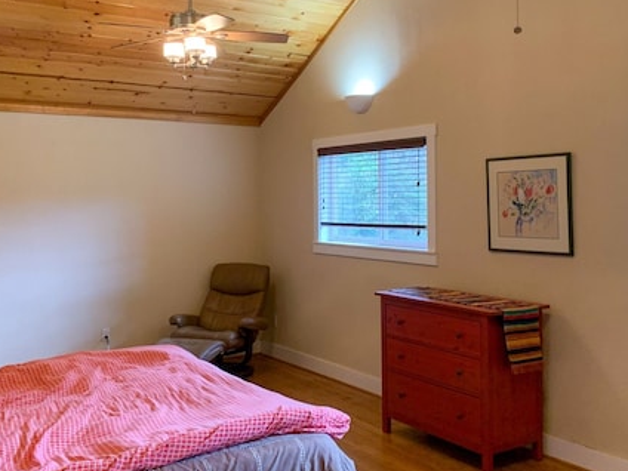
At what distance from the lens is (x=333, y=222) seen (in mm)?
5575

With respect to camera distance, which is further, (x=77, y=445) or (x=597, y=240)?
(x=597, y=240)

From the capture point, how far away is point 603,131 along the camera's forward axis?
3.41 meters

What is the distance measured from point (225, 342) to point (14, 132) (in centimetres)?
231

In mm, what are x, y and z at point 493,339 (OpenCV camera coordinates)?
(948, 547, 3520)

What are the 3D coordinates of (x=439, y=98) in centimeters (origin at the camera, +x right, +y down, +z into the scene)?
(84, -91, 437)

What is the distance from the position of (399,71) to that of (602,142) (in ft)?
5.61

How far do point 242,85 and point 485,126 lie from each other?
246 centimetres

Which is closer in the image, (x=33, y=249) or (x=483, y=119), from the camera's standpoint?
(x=483, y=119)

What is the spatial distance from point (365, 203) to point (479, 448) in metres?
2.21

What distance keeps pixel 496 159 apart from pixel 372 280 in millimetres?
1514

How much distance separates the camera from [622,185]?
131 inches

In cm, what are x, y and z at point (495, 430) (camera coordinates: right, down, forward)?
(96, 102, 355)

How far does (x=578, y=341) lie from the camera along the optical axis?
3.59 meters

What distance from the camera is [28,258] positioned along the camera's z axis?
17.3 ft

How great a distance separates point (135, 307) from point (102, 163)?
127 cm

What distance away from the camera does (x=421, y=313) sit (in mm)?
3936

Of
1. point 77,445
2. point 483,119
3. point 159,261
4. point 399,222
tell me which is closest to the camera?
point 77,445

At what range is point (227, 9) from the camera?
15.5 ft

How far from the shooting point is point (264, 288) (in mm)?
5798

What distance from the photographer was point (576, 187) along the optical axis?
3.55 m

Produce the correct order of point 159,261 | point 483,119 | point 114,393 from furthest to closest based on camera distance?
1. point 159,261
2. point 483,119
3. point 114,393

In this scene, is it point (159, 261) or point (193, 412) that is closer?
point (193, 412)
